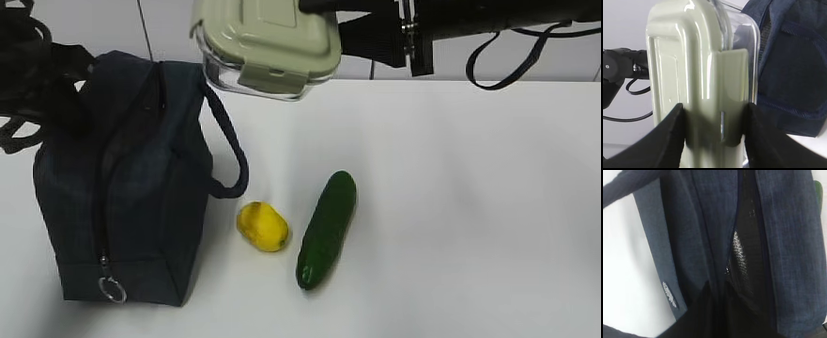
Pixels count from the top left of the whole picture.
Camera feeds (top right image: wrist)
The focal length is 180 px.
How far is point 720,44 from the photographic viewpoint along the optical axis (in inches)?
3.61

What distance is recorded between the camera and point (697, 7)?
9.3 centimetres

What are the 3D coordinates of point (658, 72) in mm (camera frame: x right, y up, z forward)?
(-45, 9, 144)

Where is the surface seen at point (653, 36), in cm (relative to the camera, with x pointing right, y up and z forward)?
(-4.5, 3.5, 13.4)

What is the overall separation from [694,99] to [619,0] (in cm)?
75.7

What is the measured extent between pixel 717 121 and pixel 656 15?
0.087 meters

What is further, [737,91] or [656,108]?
[656,108]

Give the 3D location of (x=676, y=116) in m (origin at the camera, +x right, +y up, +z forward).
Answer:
(-0.020, -0.017, 0.097)

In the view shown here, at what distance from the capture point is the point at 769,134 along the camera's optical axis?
0.082 m

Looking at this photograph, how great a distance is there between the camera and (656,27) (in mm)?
125

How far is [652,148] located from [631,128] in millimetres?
979

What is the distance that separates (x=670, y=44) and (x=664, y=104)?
49 mm

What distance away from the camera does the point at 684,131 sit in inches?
4.20

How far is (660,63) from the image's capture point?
0.137 meters

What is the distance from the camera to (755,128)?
0.091 metres

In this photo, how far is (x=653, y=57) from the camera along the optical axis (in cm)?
14.4

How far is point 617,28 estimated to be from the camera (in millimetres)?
723

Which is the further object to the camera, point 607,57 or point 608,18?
point 608,18

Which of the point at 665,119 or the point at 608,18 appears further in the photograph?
the point at 608,18

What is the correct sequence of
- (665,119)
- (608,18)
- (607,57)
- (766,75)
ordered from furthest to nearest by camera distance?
(608,18), (607,57), (766,75), (665,119)

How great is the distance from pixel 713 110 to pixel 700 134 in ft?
0.063

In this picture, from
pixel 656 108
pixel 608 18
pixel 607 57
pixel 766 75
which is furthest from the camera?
pixel 608 18

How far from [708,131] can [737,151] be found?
2.3 centimetres
